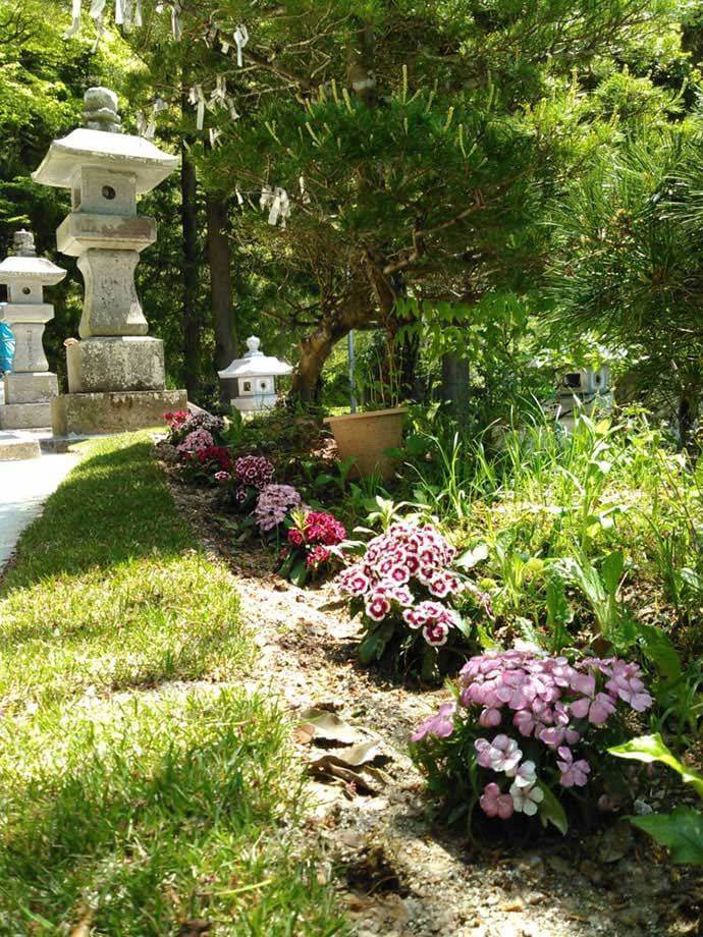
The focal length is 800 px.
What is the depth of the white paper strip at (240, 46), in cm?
336.9
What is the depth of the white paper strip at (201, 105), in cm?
393.4
